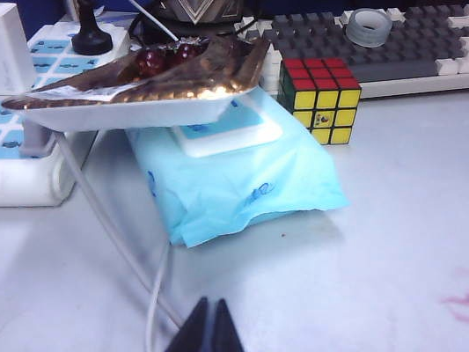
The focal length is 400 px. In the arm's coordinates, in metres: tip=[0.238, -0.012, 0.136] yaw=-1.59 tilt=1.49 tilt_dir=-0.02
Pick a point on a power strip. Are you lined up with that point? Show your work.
Power strip: pixel (2, 178)
Going straight down, the gripper lands: below the image
Gap right in the image ≈ -0.158 m
Gap up in the image ≈ 0.150 m
Image right, in the arm's axes = (cos(yaw), sin(yaw)) = (cos(-1.59), sin(-1.59)) = (-0.019, -1.000)
Image up, in the arm's axes = (-sin(yaw), cos(yaw)) = (1.000, -0.019)
Move = gap right × image right + gap up × image up = -0.158 × (-0.019, -1.000) + 0.150 × (1.000, -0.019) = (0.153, 0.155) m
New position = tip + move = (0.238, -0.012) + (0.153, 0.155) = (0.391, 0.143) m
Length of the move = √(0.153² + 0.155²) = 0.218 m
Lined up (within 0.02 m)? 0.218 ≥ 0.02, so no
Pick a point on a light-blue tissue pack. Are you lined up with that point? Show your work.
Light-blue tissue pack: pixel (209, 197)
Going straight down, the gripper lands: below the image
Gap right in the image ≈ -0.016 m
Gap up in the image ≈ 0.123 m
Image right, in the arm's axes = (cos(yaw), sin(yaw)) = (cos(-1.59), sin(-1.59)) = (-0.019, -1.000)
Image up, in the arm's axes = (-sin(yaw), cos(yaw)) = (1.000, -0.019)
Move = gap right × image right + gap up × image up = -0.016 × (-0.019, -1.000) + 0.123 × (1.000, -0.019) = (0.123, 0.014) m
New position = tip + move = (0.238, -0.012) + (0.123, 0.014) = (0.361, 0.002) m
Length of the move = √(0.123² + 0.014²) = 0.124 m
Lined up (within 0.02 m)? 0.124 ≥ 0.02, so no
